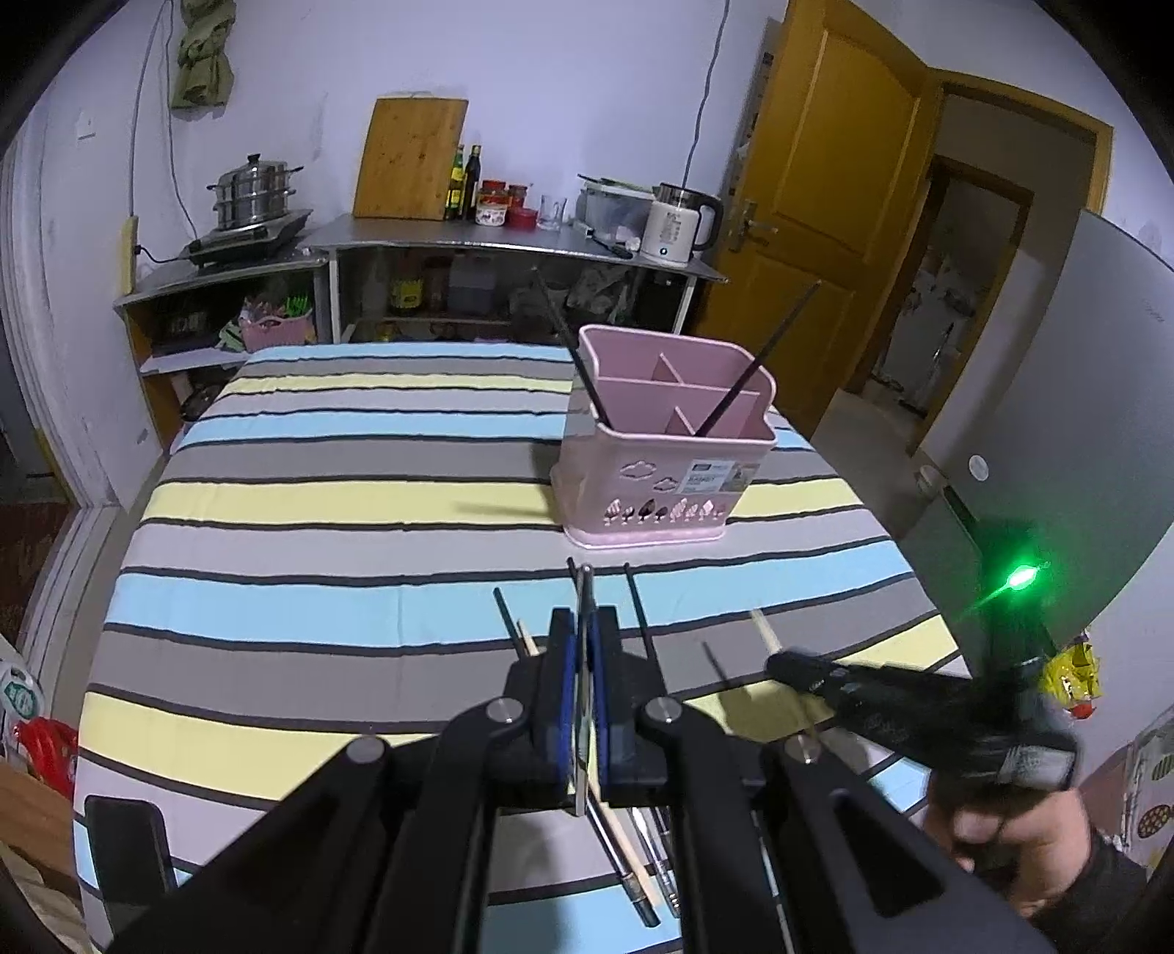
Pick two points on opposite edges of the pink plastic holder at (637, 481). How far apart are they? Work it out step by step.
Real span ≈ 16.9 cm
Edge pixels: (651, 544), (679, 336)
Apparent span = √((679 - 651)² + (544 - 336)²) = 210 px
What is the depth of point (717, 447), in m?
0.30
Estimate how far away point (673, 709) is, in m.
0.08
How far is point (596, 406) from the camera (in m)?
0.27
